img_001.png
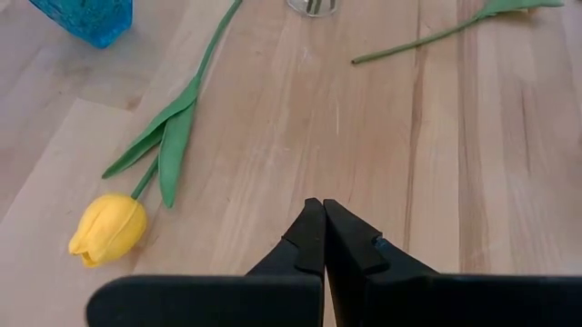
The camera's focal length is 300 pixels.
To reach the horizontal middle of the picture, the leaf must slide right.
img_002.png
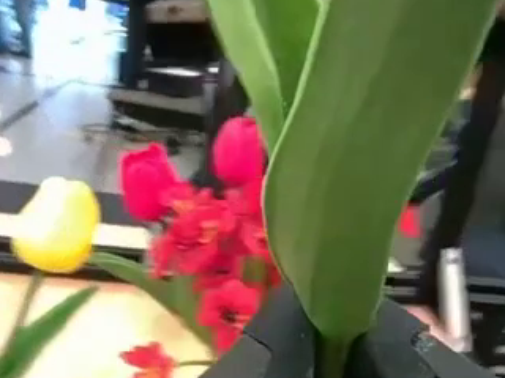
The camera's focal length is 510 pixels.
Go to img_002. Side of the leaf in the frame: right.
